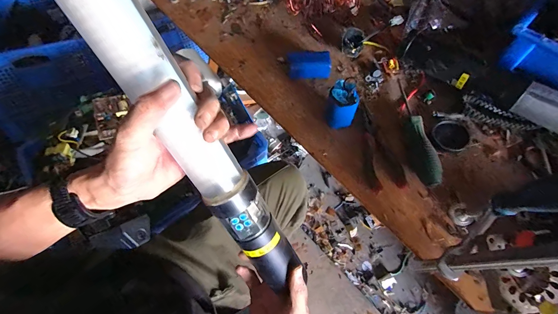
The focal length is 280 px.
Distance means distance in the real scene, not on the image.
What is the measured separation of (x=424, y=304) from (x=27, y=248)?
3.664ft

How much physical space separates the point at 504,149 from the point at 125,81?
0.51 meters

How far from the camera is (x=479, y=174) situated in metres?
0.41

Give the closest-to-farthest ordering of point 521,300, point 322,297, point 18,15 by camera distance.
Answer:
point 521,300 → point 322,297 → point 18,15

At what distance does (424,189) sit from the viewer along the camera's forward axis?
403 mm

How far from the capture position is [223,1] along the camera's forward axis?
1.914 ft

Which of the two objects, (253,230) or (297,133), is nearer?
(253,230)

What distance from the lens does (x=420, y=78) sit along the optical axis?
1.605 ft

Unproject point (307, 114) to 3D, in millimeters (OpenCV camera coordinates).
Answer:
(47, -71, 468)

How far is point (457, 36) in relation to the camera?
0.50 meters

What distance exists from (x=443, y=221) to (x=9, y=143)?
64.27 inches

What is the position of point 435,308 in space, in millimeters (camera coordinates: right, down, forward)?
(541, 525, 983)

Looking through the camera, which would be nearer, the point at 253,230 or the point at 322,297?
the point at 253,230

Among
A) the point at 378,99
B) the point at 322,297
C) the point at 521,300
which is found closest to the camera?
the point at 521,300

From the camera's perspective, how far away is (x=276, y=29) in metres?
0.54

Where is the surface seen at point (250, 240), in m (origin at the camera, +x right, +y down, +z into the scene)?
(-0.031, 0.090, 0.307)

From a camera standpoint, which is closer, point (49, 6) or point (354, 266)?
point (354, 266)

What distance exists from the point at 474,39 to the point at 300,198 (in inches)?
17.78

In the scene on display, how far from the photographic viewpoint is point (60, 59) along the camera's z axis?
106.1 centimetres

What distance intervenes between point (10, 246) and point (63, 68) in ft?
3.49

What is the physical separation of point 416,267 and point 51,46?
1.53m

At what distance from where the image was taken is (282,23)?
547mm

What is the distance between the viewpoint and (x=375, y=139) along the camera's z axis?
430mm
